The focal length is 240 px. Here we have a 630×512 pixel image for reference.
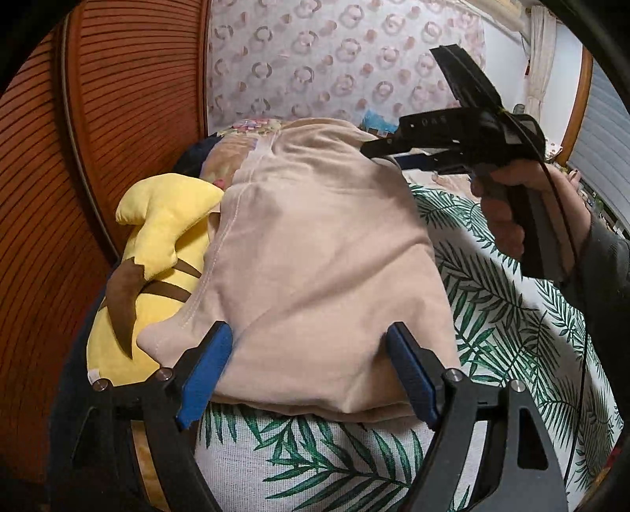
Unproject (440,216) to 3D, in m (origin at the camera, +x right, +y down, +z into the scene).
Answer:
(0.151, -0.056, 0.247)

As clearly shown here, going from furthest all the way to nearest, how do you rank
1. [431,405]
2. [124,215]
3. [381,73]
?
[381,73], [124,215], [431,405]

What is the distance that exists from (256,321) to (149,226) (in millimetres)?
231

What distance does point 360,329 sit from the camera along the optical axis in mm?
115

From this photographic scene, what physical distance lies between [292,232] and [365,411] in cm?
10.8

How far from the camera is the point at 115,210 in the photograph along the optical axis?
1.581ft

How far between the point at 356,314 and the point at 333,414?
53mm

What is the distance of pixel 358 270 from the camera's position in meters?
0.133

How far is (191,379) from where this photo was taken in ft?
0.231

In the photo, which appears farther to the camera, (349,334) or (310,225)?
(310,225)

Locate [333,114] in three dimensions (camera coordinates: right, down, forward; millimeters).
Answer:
(199, -1185, 1655)

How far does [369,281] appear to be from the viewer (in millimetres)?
134

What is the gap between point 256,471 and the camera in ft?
0.271

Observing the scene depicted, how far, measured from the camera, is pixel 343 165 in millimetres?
199

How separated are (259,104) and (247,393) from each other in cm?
203.9

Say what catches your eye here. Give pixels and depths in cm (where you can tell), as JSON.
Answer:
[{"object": "beige garment", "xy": [315, 256], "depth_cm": 13.8}, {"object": "yellow plush toy", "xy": [158, 243], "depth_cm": 24.3}, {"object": "bed", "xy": [512, 355]}, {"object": "slatted wooden door", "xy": [130, 119], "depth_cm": 43.9}]

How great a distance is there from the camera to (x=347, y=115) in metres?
1.653

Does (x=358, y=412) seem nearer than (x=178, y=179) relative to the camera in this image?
Yes
